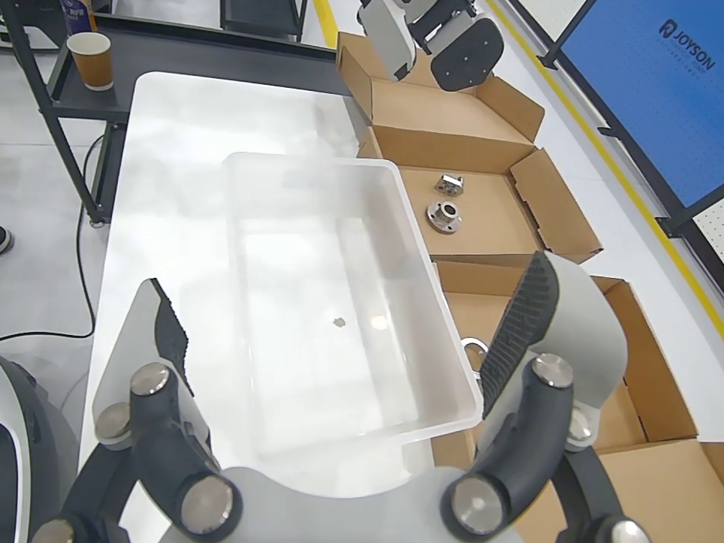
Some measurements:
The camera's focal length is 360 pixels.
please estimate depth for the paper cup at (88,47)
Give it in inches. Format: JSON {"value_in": 25.7}
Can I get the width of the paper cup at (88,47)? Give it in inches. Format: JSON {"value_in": 2.6}
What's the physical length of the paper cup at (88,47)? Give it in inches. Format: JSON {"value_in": 4.2}
